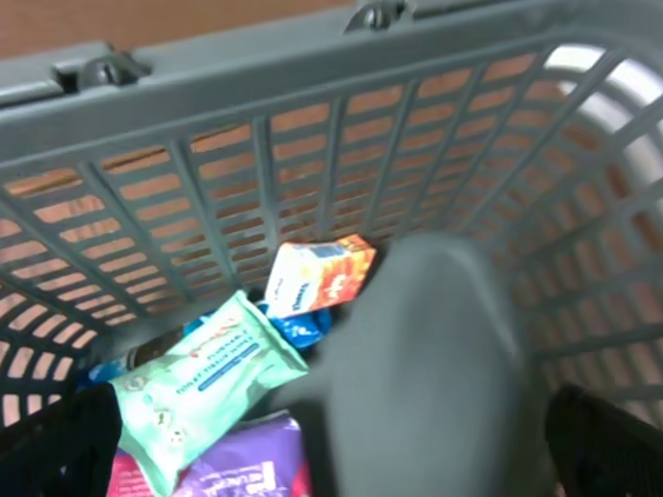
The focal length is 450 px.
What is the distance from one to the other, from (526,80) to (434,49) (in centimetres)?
7.6

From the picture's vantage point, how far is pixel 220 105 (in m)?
0.171

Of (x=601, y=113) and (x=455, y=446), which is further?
(x=455, y=446)

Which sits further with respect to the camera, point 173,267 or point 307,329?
point 307,329

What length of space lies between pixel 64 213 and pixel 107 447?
140 millimetres

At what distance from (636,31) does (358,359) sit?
10.94 inches

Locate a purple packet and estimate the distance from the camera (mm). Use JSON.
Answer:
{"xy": [247, 463], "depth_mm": 284}

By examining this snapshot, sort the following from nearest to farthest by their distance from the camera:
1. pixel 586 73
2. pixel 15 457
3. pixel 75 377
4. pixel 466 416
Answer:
1. pixel 15 457
2. pixel 586 73
3. pixel 75 377
4. pixel 466 416

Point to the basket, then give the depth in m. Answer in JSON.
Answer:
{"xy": [299, 83], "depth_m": 0.175}

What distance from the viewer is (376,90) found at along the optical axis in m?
0.196

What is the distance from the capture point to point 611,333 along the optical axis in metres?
0.291

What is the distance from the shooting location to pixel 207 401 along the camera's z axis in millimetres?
286

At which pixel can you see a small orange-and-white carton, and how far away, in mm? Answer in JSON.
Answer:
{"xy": [316, 271], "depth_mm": 314}

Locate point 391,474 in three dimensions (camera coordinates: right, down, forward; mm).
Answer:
(46, 172, 340)

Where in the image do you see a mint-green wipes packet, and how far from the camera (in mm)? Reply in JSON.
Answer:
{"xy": [206, 376], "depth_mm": 293}

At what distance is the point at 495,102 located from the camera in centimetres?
24.2

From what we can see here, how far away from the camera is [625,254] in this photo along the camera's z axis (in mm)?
265

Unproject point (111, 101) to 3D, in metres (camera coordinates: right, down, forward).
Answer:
(-0.075, -0.050, 0.151)

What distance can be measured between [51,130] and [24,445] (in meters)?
0.122

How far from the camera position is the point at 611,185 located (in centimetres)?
26.0

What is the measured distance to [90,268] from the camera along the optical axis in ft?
0.826
